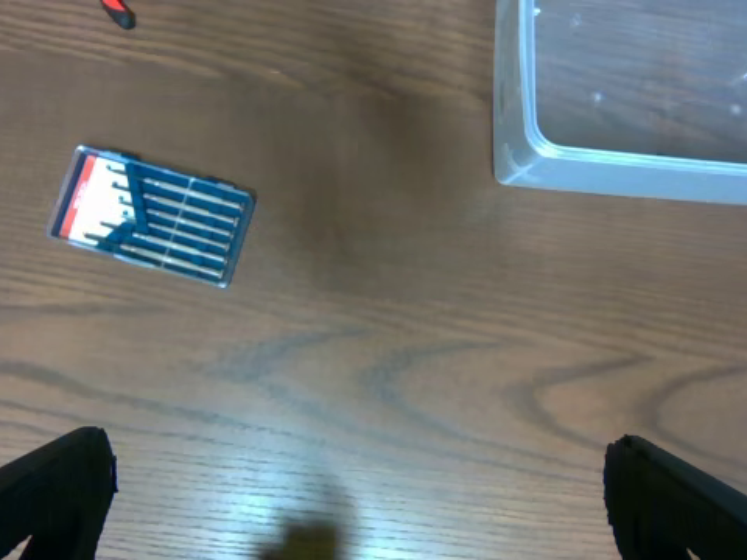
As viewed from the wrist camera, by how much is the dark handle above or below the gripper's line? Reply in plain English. Should be 8.0 cm up.
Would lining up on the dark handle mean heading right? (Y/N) N
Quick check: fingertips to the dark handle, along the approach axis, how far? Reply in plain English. Still 35.7 cm.
